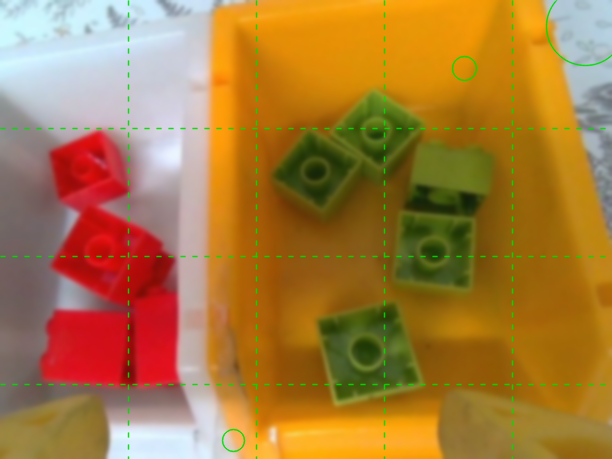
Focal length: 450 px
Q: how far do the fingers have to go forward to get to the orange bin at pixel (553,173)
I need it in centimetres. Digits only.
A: 6.5
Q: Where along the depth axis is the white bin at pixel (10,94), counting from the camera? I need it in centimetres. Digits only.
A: 21.0
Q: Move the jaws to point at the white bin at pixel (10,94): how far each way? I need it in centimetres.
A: left: 12.1; up: 4.6
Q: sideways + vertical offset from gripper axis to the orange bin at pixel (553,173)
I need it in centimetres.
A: right: 8.8; up: 3.2
